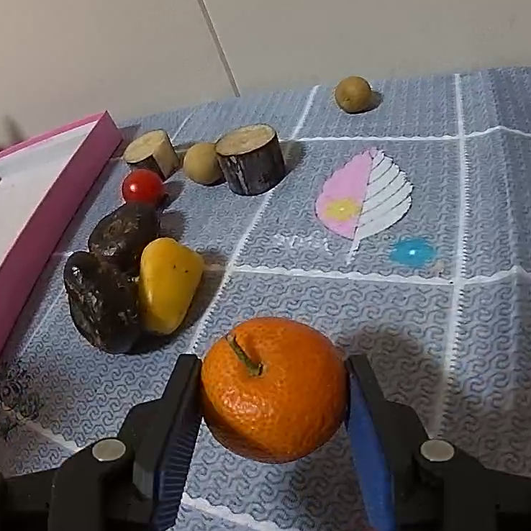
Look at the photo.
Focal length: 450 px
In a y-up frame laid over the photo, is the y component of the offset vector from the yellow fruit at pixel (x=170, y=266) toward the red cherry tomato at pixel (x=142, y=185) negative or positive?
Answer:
positive
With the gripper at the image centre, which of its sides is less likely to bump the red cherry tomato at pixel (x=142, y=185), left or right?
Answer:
right
